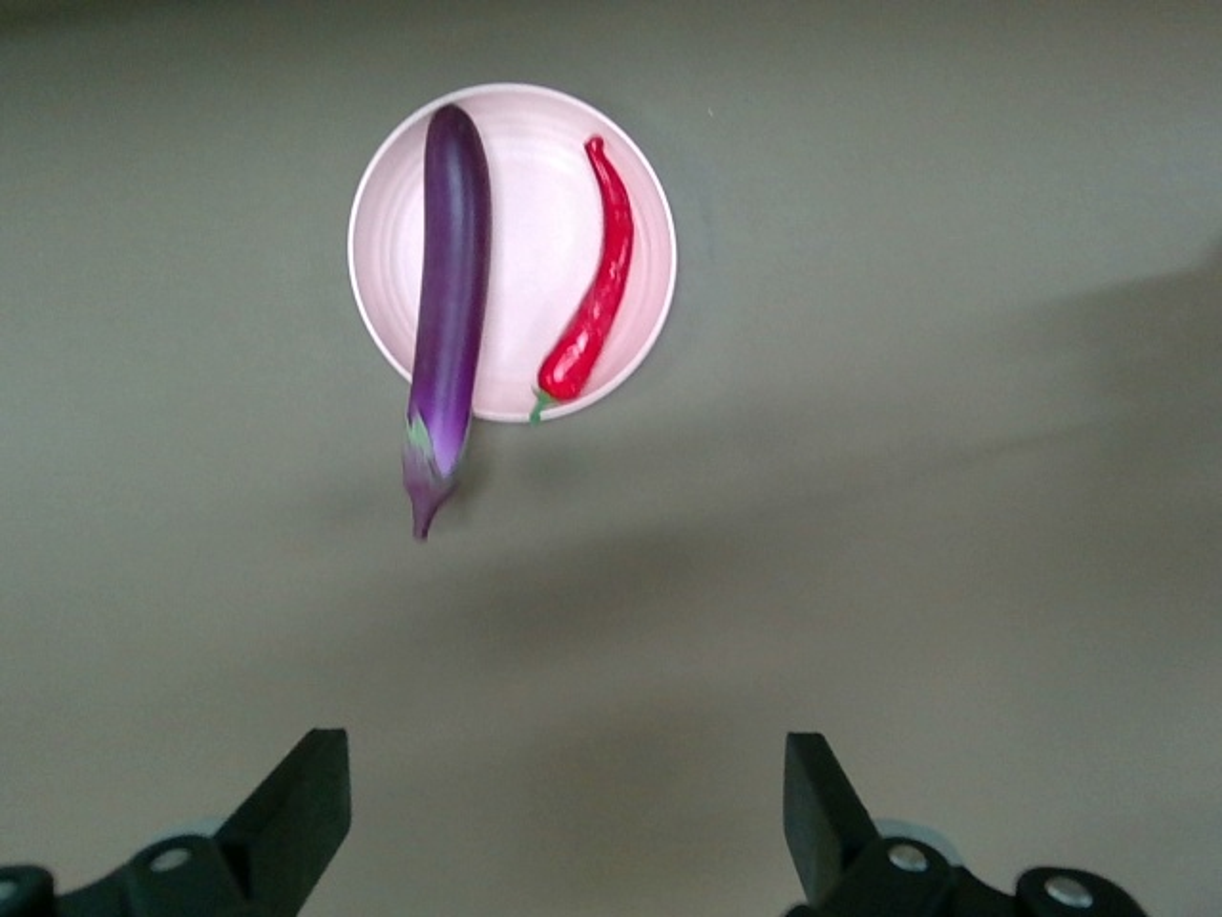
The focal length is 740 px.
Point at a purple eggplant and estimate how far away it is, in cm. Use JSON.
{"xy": [447, 329], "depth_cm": 42.9}
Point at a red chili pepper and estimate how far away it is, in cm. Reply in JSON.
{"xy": [566, 371], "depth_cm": 45.6}
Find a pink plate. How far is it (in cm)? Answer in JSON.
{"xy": [537, 128], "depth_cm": 45.2}
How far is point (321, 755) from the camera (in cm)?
13.7
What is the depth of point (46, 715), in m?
0.494
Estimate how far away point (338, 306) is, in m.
0.467
